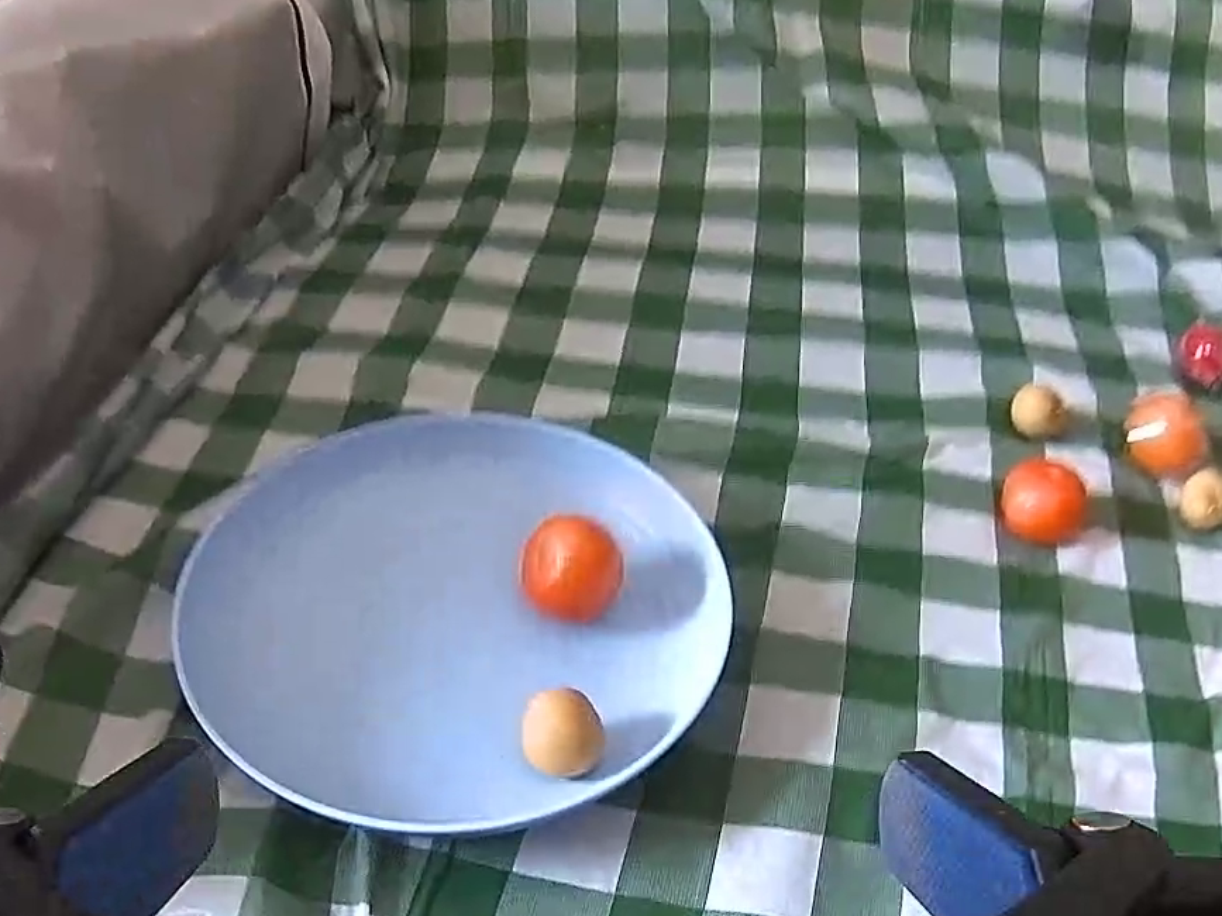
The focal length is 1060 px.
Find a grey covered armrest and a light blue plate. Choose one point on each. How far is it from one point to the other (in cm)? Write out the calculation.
Grey covered armrest: pixel (31, 189), depth ≈ 40.9 cm
Light blue plate: pixel (360, 641), depth ≈ 37.6 cm
Difference in the image plane ≈ 24.6 cm
Depth difference = 40.9 - 37.6 = 3.3 cm
Straight-line distance = √(difference in the image plane² + depth difference²) = √(24.6² + 3.3²) = 24.8 cm
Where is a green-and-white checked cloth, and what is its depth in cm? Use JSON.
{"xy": [877, 4], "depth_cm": 60.7}
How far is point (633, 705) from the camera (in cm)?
34.8
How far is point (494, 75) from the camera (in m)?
0.674
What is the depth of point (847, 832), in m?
0.319
